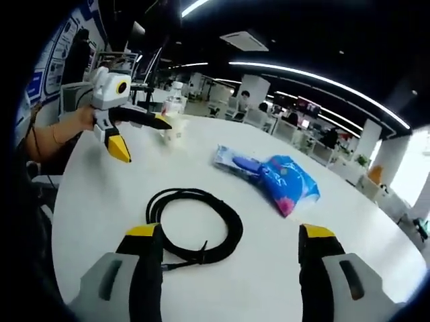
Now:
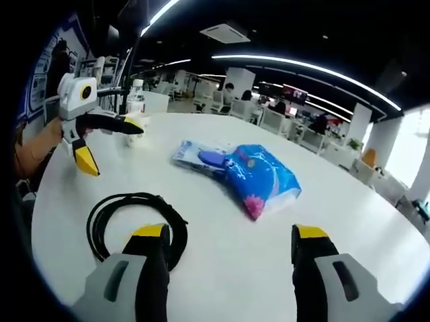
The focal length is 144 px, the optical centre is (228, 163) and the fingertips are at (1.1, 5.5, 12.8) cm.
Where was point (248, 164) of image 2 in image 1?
[281, 172]
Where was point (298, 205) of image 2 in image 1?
[316, 209]
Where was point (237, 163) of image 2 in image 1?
[272, 170]
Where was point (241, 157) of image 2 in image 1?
[275, 165]
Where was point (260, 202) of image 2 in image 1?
[291, 202]
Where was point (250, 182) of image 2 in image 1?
[283, 186]
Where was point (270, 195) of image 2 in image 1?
[300, 197]
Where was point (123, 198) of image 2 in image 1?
[176, 192]
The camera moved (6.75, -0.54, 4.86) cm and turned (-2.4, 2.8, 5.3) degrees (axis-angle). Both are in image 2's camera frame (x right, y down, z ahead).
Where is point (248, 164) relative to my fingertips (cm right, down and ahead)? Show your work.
Match in image 1: (281, 172)
Lens distortion: too large to triangulate
Estimated depth ≈ 26.1 cm
Right of the camera = (x - centre x) × depth / focal length = (248 - 228) × 26.1 / 144 = 3.6 cm
Down from the camera = (y - centre y) × depth / focal length = (164 - 163) × 26.1 / 144 = 0.2 cm
From the fingertips = (right, down, depth) - fingertips = (3.6, 0.2, 26.1) - (1.1, 5.5, 12.8) = (2.5, -5.3, 13.3) cm
Between the fingers? no
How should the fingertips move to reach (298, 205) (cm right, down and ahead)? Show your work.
Match in image 1: (316, 209)
Lens distortion: too large to triangulate
Estimated depth ≈ 28.7 cm
Right of the camera ≈ 15.8 cm
Down from the camera ≈ 9.6 cm
From the fingertips = (right, down, depth) - fingertips = (15.8, 9.6, 28.7) - (1.1, 5.5, 12.8) = (14.7, 4.1, 15.9) cm
Between the fingers? no
